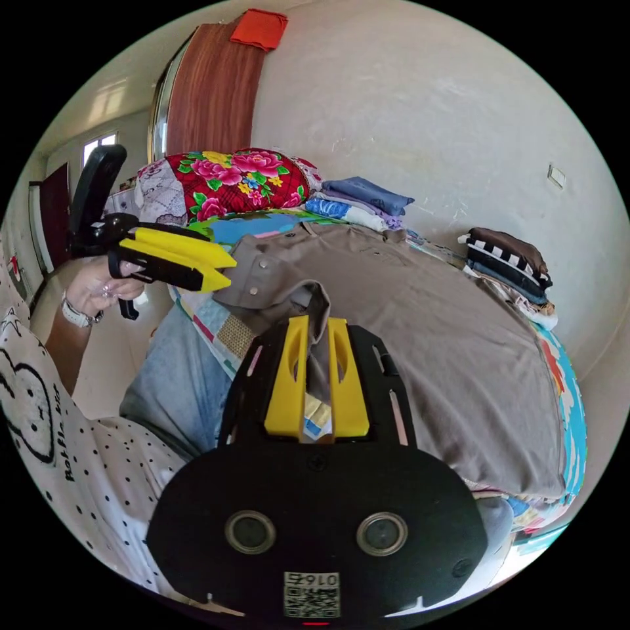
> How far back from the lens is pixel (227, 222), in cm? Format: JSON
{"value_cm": 51.2}
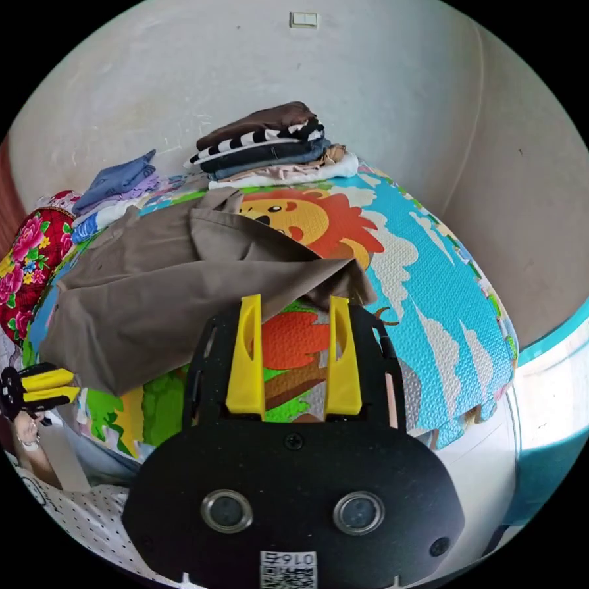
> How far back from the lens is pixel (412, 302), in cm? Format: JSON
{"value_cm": 21.4}
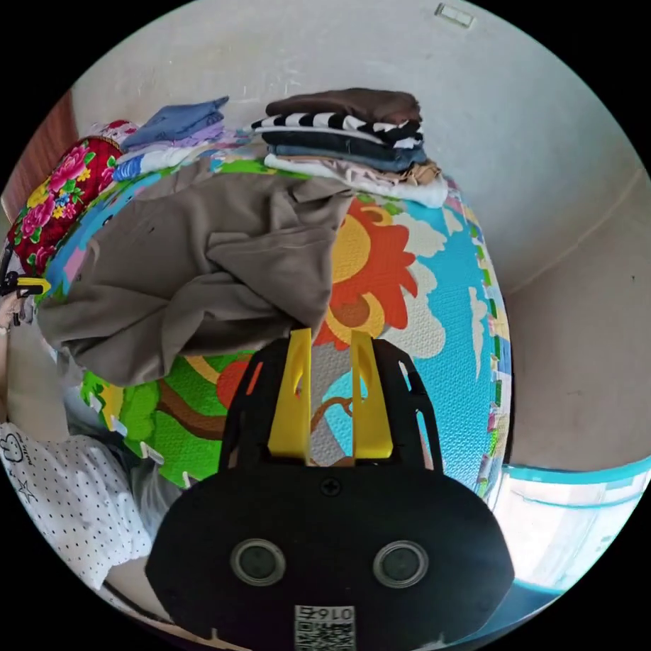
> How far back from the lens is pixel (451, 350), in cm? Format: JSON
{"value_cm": 24.4}
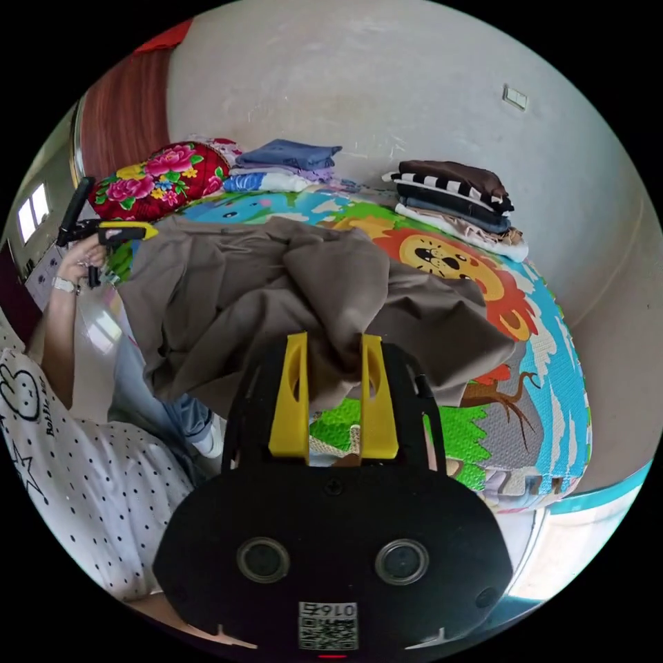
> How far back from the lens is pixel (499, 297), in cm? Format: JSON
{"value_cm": 29.4}
